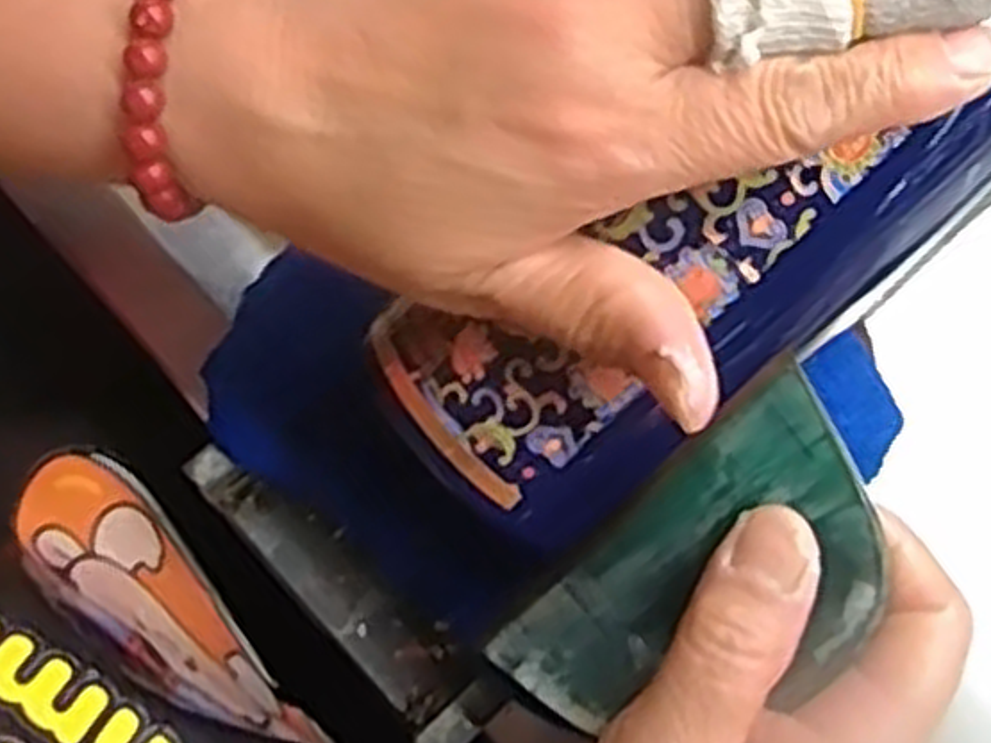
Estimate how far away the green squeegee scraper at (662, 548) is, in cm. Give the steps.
Opposite edges: (501, 672), (807, 367)
Physical span: about 9.5 cm
Span in pixels = sqrt((807 - 501)^2 + (672 - 367)^2) = 432 px
Focal length: about 1220 px
Depth = focal length * physical span / span in pixels = 1220 * 9.5 / 432 = 26.8 cm
